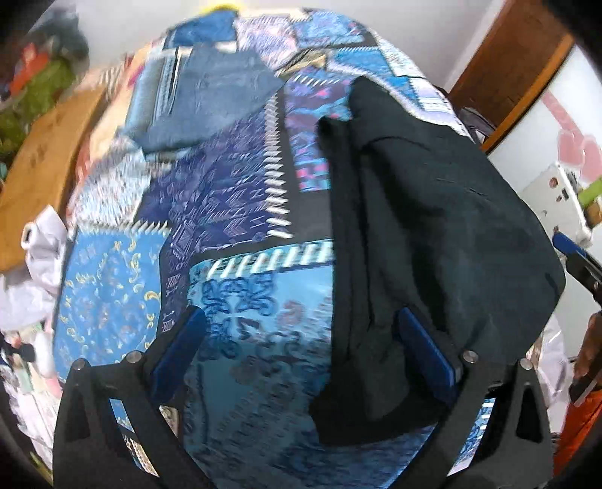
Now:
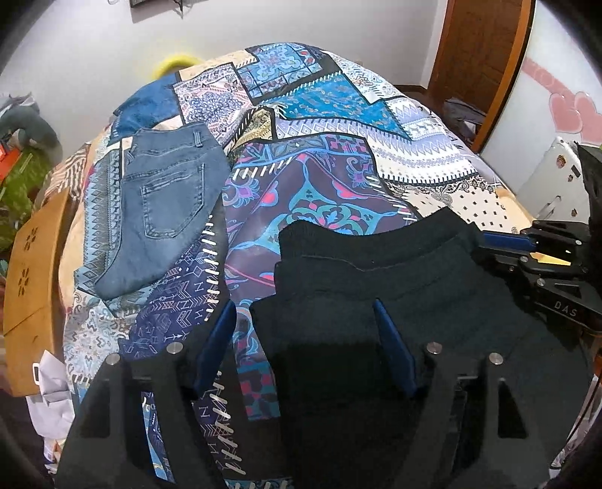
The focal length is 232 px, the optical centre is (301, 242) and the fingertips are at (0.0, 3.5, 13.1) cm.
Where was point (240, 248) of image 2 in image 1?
[299, 112]
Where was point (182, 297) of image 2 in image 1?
[241, 136]
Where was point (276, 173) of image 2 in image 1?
[327, 84]
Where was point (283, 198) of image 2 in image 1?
[332, 97]
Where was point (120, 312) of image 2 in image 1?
[155, 163]
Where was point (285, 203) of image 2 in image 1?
[333, 100]
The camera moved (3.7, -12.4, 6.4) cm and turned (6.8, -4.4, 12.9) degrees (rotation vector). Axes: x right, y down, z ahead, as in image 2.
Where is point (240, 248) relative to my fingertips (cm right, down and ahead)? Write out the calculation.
In image 1: (299, 112)
Lens distortion: too large to triangulate
Depth ≈ 19.1 cm
Right of the camera ≈ -5.2 cm
Down from the camera ≈ 0.4 cm
Offset = (right, down, depth) - fingertips = (-5.2, 0.4, 19.1) - (0.0, 3.5, 13.1) = (-5.2, -3.1, 6.0) cm
Would the fingertips close on that exact spot? no
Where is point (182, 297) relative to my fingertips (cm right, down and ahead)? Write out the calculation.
In image 1: (241, 136)
Lens distortion: too large to triangulate
Depth ≈ 18.6 cm
Right of the camera ≈ -10.8 cm
Down from the camera ≈ 5.0 cm
Offset = (right, down, depth) - fingertips = (-10.8, 5.0, 18.6) - (0.0, 3.5, 13.1) = (-10.8, 1.5, 5.5) cm
Would the fingertips close on that exact spot? no
